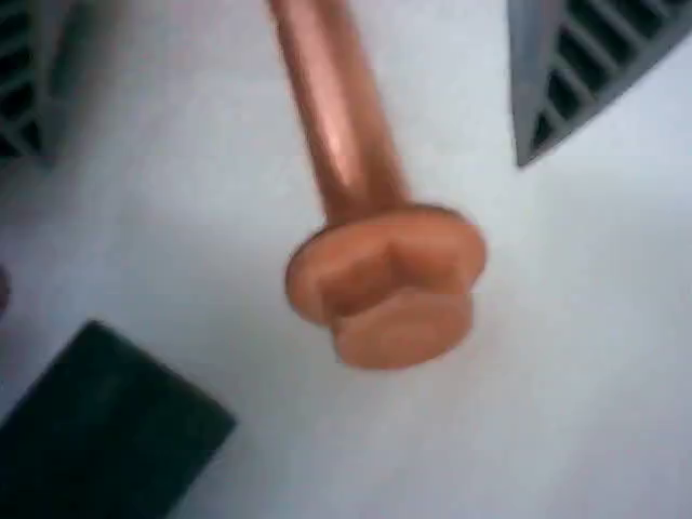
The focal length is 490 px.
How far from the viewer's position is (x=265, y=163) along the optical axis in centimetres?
13.1

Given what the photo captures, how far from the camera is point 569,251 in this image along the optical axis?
0.470 ft

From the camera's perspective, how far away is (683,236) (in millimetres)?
143

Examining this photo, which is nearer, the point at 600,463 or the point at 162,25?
the point at 162,25

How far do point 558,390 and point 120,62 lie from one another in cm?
16.0

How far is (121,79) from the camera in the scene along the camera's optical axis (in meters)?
0.12

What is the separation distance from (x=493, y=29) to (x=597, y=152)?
4.4cm

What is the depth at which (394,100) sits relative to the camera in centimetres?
12.7

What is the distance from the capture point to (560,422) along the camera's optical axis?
0.16m

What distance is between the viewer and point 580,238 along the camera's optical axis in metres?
0.14

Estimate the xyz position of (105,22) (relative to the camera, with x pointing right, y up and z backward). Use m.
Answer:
(-0.058, 0.058, -0.119)

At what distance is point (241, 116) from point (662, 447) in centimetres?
17.6

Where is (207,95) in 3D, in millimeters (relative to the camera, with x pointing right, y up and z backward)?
(-35, 42, -125)

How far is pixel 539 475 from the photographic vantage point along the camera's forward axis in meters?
0.17

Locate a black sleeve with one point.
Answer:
(100, 430)

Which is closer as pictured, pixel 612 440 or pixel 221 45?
pixel 221 45
